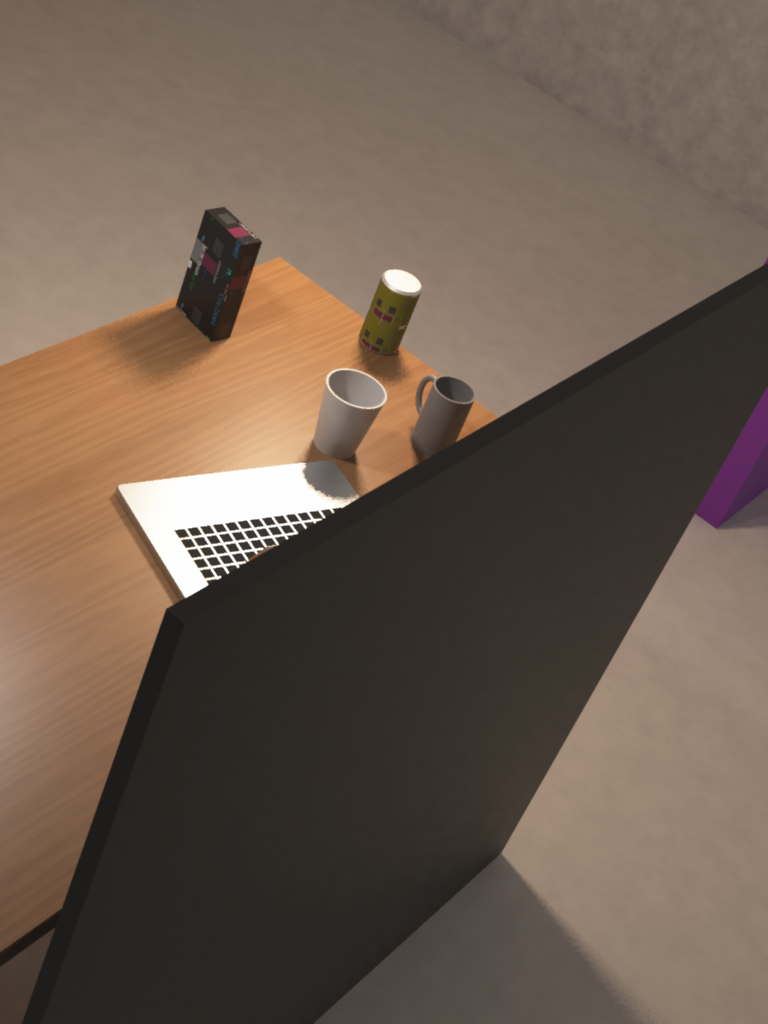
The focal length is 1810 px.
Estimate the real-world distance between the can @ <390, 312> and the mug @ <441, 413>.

Around 0.8 feet.

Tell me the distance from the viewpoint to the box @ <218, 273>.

Around 8.8 feet.

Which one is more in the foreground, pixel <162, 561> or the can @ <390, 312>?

Pixel <162, 561>.

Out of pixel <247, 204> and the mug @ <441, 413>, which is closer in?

The mug @ <441, 413>.

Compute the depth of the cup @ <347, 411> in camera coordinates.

Around 8.3 feet.

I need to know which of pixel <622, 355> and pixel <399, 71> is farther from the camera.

Pixel <399, 71>.

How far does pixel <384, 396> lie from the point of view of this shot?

Around 8.5 feet.

